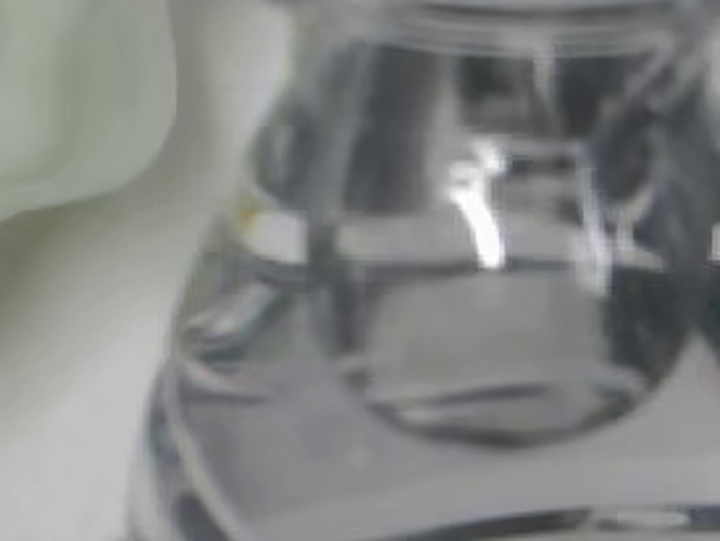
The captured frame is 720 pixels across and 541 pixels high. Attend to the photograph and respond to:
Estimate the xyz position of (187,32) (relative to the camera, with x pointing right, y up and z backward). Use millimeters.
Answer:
(-47, 65, -360)

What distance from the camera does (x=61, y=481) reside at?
1.040ft

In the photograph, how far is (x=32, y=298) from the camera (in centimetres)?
33.4

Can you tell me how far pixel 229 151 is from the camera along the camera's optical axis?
34.7 centimetres

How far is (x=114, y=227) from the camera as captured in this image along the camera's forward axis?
1.116 feet

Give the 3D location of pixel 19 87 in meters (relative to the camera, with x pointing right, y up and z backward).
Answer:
(-0.090, 0.048, -0.351)

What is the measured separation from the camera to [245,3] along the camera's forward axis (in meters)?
0.363

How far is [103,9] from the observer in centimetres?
34.3

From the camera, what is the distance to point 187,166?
1.134 feet

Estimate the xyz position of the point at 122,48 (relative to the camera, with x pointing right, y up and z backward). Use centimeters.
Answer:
(-5.8, 5.5, -32.4)

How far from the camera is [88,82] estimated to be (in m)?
0.332

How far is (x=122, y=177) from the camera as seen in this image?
29.2cm
